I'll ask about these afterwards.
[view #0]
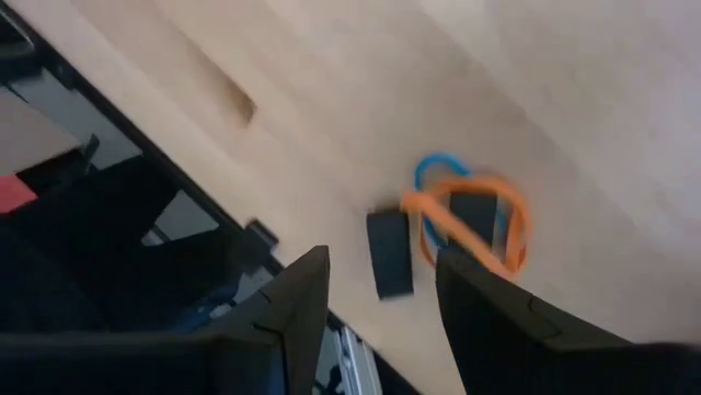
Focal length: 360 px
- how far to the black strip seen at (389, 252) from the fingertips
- About 3.2 in
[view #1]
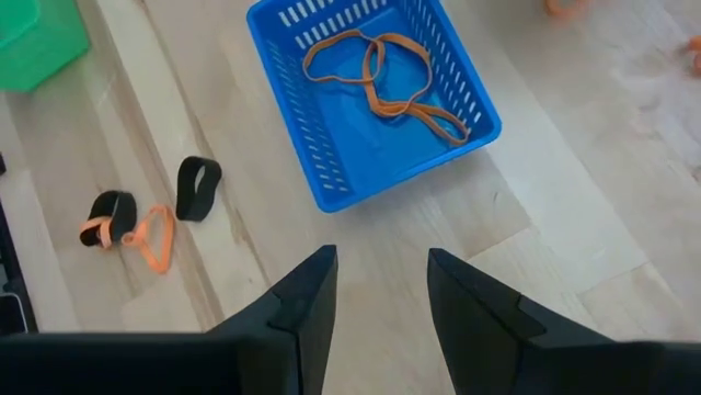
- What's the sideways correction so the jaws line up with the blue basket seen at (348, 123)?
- Left by 0.5 in
